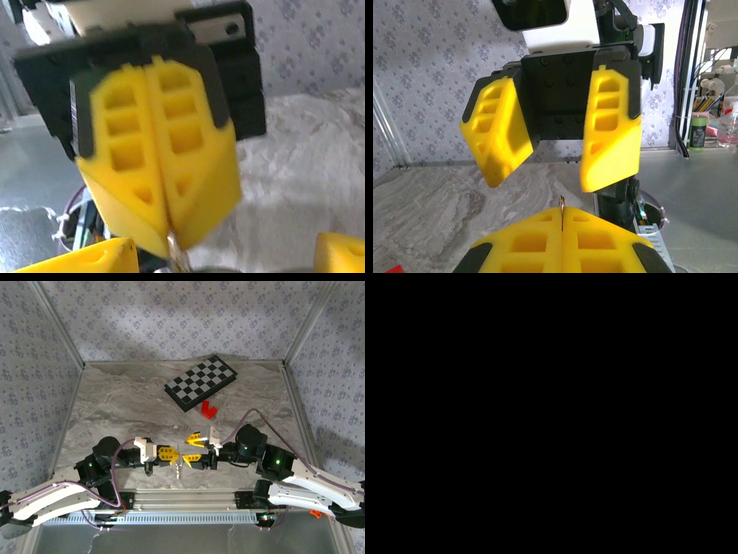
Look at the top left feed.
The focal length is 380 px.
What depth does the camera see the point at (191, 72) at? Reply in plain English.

Depth: 13.3 cm.

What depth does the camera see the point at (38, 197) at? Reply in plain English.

Depth: 59.1 cm.

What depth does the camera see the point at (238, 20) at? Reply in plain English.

Depth: 16.4 cm.

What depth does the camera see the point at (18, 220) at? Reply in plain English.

Depth: 55.9 cm.

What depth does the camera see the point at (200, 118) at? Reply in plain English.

Depth: 12.3 cm.

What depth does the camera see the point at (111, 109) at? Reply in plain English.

Depth: 13.3 cm.

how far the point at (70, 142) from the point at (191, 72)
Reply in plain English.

Roughly 8.1 cm in a straight line.

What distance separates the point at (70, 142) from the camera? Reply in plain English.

The camera is 18.7 cm from the point at (70, 142).

